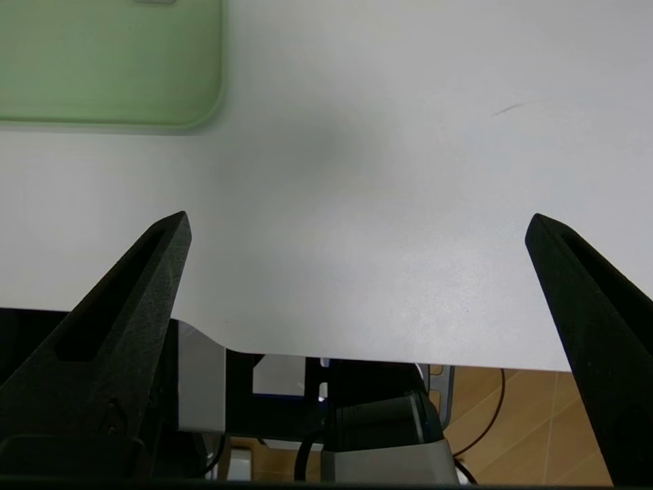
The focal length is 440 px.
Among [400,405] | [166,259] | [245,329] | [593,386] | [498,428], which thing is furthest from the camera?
[498,428]

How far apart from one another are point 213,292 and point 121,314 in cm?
25.6

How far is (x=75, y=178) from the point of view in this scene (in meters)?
0.332

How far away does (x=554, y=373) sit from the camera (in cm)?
109.6

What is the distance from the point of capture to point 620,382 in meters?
0.077

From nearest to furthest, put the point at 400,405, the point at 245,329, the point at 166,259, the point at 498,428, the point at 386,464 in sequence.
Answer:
the point at 166,259
the point at 386,464
the point at 400,405
the point at 245,329
the point at 498,428

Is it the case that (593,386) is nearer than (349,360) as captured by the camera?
Yes

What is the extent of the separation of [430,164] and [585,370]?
0.245 metres

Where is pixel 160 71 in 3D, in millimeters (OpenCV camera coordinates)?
(-121, -126, 319)

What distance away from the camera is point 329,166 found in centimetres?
32.1

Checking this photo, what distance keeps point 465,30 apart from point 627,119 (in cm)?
12.7

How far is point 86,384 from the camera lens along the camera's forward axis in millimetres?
72

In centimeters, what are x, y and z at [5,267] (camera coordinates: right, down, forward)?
(-25.6, 1.8, 34.4)

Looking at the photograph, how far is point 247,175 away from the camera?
0.325 m

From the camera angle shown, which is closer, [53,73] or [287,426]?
[53,73]

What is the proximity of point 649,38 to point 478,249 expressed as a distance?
0.591 ft

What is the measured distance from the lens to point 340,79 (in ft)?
1.028

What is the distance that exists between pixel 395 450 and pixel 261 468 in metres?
0.986

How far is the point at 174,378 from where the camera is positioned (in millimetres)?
454

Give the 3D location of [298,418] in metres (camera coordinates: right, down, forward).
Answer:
(-0.030, 0.182, 0.460)

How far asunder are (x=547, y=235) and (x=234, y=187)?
0.255 meters

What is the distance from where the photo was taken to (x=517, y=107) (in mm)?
309
